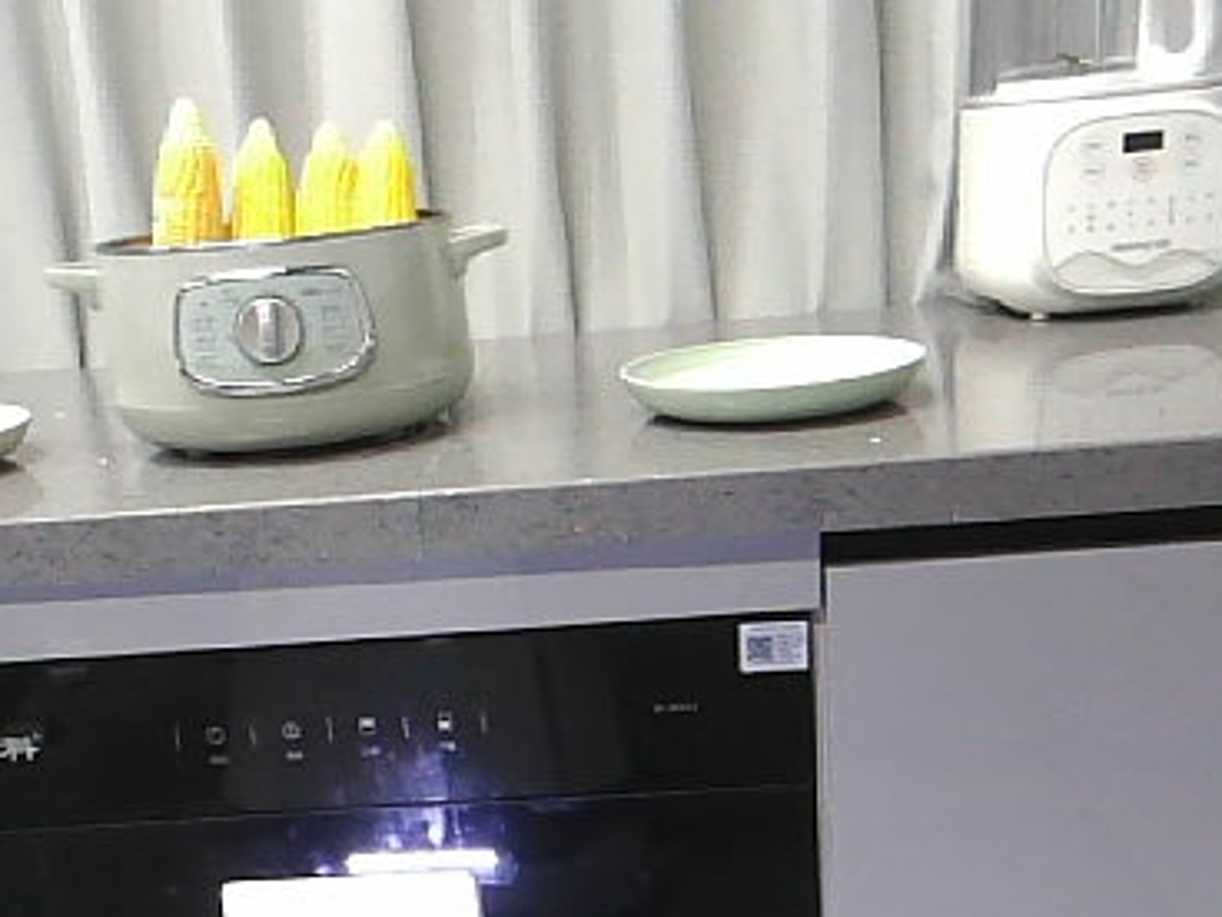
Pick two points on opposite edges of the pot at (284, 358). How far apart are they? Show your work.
True size ≈ 12.6 cm
Edge pixels: (275, 239), (292, 448)
Apparent size = sqrt((292 - 275)^2 + (448 - 239)^2) = 210 px
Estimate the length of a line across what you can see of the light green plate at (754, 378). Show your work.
True size ≈ 19.5 cm
Edge pixels: (622, 378), (908, 378)
Apparent size = 908 - 622 = 286 px
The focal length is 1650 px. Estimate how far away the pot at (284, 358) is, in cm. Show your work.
Depth = focal length * true size / apparent size = 1650 * 12.6 / 210 = 99.0 cm
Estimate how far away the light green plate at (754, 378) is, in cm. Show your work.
Depth = focal length * true size / apparent size = 1650 * 19.5 / 286 = 112.5 cm
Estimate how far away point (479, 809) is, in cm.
102.0
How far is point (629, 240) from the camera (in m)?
1.517
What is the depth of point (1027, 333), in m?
1.281
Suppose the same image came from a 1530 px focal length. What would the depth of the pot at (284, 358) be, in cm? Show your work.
Depth = focal length * true size / apparent size = 1530 * 12.6 / 210 = 91.8 cm
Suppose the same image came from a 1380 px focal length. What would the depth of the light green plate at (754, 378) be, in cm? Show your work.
Depth = focal length * true size / apparent size = 1380 * 19.5 / 286 = 94.1 cm
